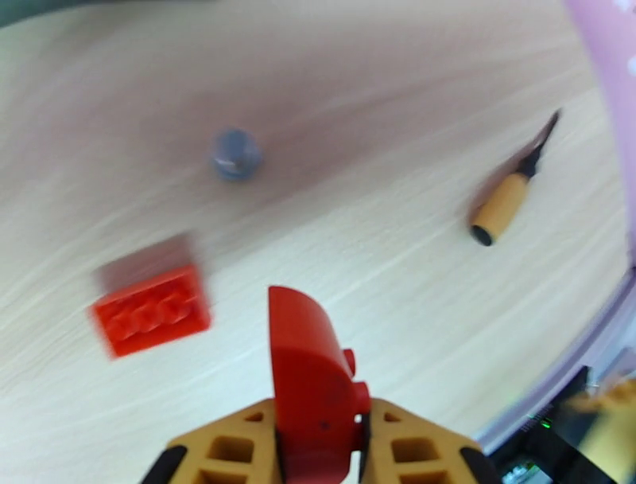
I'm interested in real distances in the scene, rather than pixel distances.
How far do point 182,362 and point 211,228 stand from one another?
0.08 m

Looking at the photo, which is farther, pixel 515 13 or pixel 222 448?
pixel 515 13

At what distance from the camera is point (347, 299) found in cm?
19.4

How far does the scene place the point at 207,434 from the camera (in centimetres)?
6.7

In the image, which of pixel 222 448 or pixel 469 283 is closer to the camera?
pixel 222 448

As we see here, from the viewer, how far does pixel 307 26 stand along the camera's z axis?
162 millimetres

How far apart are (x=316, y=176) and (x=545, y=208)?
0.19 m

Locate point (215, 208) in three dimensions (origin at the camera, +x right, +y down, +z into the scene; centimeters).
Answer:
(-5.5, -2.1, 16.9)

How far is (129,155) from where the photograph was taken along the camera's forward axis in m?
0.15

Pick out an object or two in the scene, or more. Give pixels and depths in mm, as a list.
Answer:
- red lego [310,381]: 67 mm

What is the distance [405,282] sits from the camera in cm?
20.1

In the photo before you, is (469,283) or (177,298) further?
(469,283)

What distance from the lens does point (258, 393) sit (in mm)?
191

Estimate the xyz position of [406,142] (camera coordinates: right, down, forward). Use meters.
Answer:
(0.051, -0.063, 0.187)

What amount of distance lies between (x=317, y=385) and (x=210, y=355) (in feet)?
0.44

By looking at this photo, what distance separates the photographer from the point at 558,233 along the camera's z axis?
0.23 metres

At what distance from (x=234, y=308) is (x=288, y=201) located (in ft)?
0.21

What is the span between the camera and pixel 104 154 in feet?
0.49
